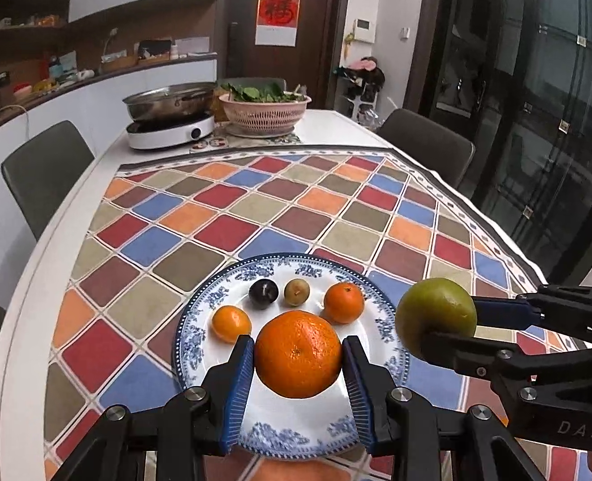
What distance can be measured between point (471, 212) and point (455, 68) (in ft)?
6.44

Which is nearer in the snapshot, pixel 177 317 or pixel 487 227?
pixel 177 317

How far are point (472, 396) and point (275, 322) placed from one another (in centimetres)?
23.6

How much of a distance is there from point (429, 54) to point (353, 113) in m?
0.79

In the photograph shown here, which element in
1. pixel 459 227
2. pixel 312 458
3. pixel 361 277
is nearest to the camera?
pixel 312 458

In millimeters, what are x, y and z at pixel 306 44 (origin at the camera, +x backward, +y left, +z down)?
(-1891, -80, -1668)

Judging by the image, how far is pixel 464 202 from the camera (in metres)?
0.54

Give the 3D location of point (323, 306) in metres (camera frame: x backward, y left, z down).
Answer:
(-0.262, -0.027, 0.063)

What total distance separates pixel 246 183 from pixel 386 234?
257 mm

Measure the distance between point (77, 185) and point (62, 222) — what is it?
6.70 inches

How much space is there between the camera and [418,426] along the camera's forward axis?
0.06 m

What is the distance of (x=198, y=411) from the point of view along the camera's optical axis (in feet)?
0.21

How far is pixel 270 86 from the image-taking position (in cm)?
75.7

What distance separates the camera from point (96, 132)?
1.39m

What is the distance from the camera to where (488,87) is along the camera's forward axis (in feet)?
3.60

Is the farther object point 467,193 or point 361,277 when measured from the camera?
point 467,193

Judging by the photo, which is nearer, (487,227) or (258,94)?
(487,227)

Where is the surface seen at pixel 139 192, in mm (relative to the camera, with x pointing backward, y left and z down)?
(-450, 291, -97)

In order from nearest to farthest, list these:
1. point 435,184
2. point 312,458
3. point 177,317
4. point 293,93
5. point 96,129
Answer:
point 312,458, point 177,317, point 435,184, point 293,93, point 96,129

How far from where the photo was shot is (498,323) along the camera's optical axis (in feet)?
0.42

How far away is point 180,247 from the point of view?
0.34m

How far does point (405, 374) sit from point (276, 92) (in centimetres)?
79.8

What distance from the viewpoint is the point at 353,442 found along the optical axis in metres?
0.16
